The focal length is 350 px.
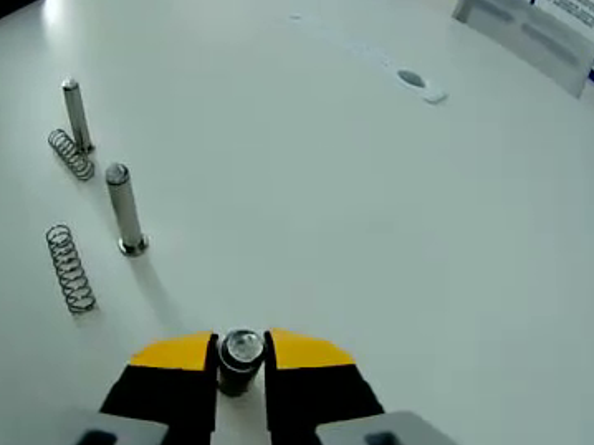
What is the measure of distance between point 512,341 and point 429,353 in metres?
0.07

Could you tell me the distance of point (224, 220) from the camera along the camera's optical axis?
8.22 inches

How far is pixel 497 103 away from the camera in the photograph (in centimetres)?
43.2

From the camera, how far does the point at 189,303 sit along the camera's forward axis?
6.72 inches

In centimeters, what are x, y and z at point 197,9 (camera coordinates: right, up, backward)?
(-14.5, 32.6, -44.7)

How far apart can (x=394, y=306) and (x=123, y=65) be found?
335 millimetres

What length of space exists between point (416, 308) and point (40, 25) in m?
0.58

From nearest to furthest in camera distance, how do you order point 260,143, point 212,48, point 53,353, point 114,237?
point 53,353 < point 114,237 < point 260,143 < point 212,48

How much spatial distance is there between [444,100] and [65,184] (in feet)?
1.34

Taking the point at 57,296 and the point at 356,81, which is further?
the point at 356,81

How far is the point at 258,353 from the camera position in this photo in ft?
0.38

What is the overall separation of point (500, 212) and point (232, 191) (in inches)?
8.91

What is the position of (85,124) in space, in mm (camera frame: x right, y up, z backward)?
(-146, 65, -203)

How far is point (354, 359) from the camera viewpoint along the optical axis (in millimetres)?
170

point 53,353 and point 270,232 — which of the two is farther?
point 270,232

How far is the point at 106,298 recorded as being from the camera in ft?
0.52

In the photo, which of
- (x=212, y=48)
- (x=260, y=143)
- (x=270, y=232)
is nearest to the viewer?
(x=270, y=232)

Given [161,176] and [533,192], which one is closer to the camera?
[161,176]

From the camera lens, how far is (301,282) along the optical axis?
193mm

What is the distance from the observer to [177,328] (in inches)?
6.31

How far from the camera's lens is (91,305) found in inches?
6.01

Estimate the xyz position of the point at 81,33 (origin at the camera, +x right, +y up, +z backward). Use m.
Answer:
(-0.277, 0.242, -0.343)

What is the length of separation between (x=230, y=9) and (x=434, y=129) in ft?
1.20
